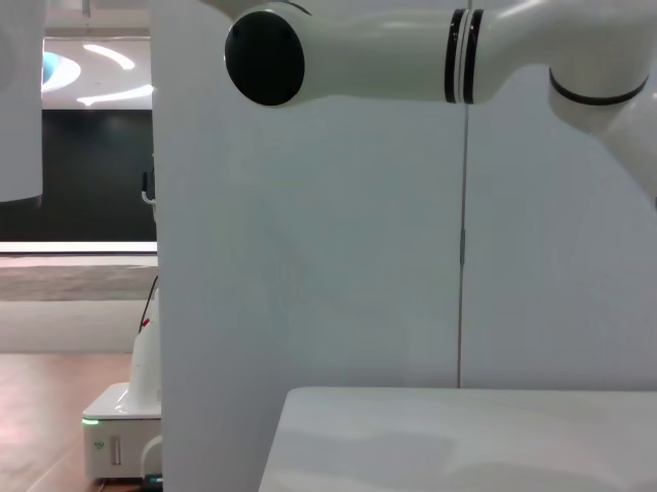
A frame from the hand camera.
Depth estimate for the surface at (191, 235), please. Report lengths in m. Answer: Maybe 0.78 meters.
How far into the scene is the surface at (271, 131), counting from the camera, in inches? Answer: 30 inches from the camera.
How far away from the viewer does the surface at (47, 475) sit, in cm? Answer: Around 216 centimeters.
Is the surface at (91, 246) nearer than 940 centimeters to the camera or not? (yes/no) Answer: yes
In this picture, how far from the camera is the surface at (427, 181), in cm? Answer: 77 centimeters from the camera.
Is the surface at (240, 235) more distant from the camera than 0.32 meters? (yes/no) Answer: yes
